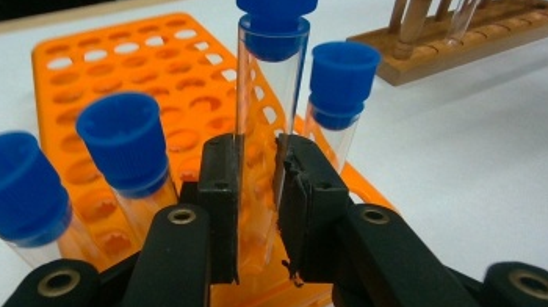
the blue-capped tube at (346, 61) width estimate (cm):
1.2
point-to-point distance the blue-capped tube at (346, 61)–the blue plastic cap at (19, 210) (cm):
7.5
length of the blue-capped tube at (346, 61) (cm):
2.5
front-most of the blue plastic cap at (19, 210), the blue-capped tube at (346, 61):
blue plastic cap
